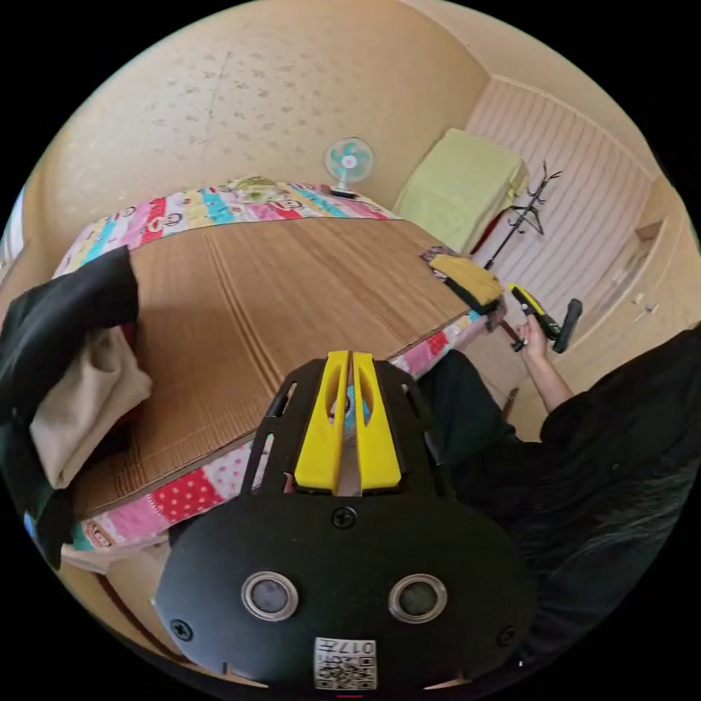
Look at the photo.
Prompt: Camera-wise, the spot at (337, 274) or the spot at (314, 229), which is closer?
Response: the spot at (337, 274)

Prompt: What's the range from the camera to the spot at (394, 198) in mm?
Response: approximately 2033 millimeters

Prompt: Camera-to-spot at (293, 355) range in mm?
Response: approximately 436 millimeters

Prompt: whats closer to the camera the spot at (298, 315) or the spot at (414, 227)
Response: the spot at (298, 315)

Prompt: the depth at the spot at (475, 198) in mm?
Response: approximately 1526 millimeters

